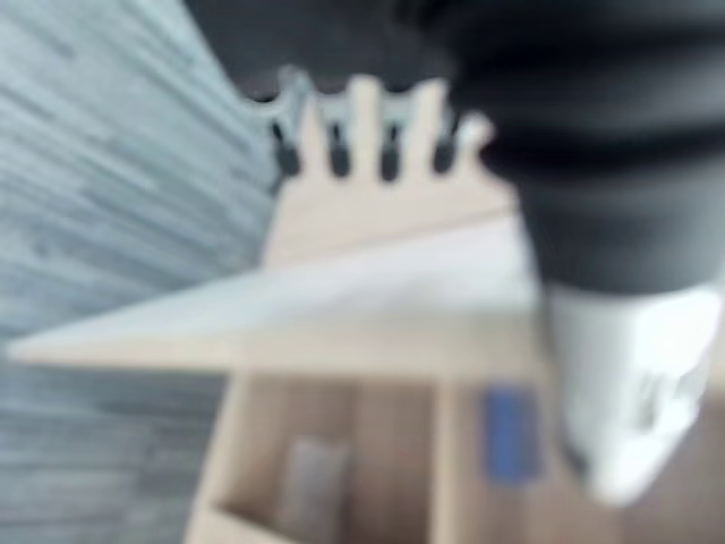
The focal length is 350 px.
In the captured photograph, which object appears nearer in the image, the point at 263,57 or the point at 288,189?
the point at 263,57

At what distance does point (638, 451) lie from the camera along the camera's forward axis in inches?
3.76

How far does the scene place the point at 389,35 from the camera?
0.227 ft

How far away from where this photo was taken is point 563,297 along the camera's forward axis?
7.5 cm

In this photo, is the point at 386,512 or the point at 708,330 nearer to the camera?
the point at 708,330

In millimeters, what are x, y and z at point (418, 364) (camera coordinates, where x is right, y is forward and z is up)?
(16, 118, -24)

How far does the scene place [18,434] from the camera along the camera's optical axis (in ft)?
1.43

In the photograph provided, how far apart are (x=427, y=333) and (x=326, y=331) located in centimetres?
3.8

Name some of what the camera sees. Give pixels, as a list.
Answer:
- folder [510,434]

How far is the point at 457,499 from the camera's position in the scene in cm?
35.0

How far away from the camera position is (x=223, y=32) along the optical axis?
0.09 metres

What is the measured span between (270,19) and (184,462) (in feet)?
2.40

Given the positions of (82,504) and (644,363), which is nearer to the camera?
(644,363)

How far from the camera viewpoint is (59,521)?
0.49 metres

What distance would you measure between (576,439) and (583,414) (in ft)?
0.04

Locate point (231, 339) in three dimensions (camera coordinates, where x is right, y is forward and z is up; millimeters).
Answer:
(-57, 145, -19)

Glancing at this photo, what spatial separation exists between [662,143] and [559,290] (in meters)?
0.03

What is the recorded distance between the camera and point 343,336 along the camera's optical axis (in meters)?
0.13
